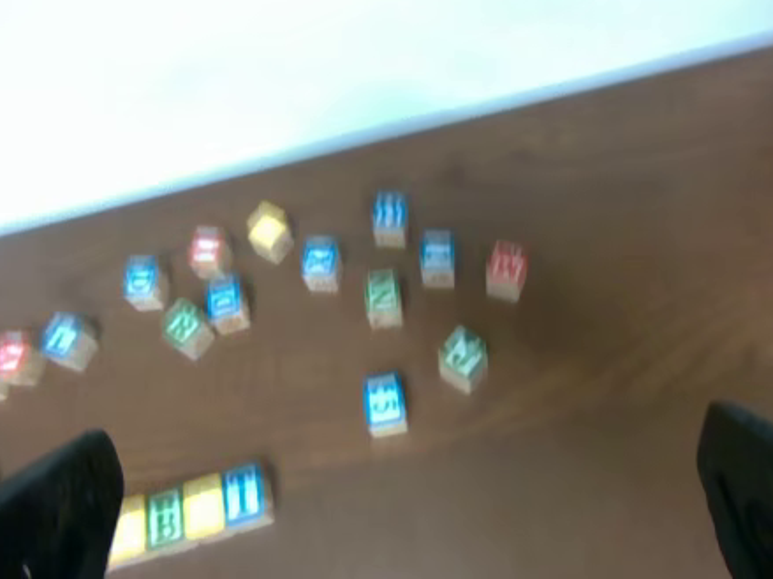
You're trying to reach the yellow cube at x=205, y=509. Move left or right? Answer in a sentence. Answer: To bring the tool in line with the yellow cube at x=205, y=509, nudge it left.
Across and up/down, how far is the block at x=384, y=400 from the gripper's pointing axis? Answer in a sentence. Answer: It's 0.3 inches to the left and 8.7 inches down in the gripper's frame.
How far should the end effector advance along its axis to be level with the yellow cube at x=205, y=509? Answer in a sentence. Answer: The remaining forward travel before the fingers are even with the yellow cube at x=205, y=509 is 9.4 inches.
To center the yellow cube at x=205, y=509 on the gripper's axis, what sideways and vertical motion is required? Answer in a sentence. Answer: It's 5.6 inches to the left and 11.0 inches down in the gripper's frame.
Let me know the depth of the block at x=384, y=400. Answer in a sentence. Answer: The z-distance from the camera to the block at x=384, y=400 is 18.0 inches.
